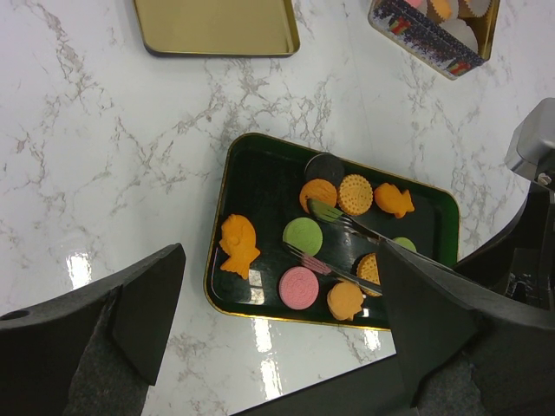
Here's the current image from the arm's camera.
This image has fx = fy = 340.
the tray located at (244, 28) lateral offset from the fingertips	Left: 41 millimetres.
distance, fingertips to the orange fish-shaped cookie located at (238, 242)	186 millimetres.
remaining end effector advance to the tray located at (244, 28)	319 millimetres.
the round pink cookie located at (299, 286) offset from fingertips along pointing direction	85 millimetres.
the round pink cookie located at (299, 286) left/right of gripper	Right.
